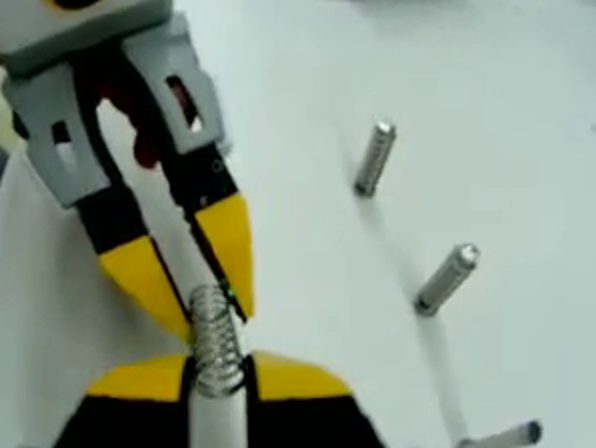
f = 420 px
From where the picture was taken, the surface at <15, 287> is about 20.2 centimetres away.
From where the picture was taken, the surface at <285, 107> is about 33.5 centimetres away.
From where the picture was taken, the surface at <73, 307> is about 20.5 centimetres away.
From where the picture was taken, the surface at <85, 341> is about 19.5 centimetres away.
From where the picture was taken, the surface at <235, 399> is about 19.5 centimetres away.
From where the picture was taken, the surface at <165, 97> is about 14.8 centimetres away.
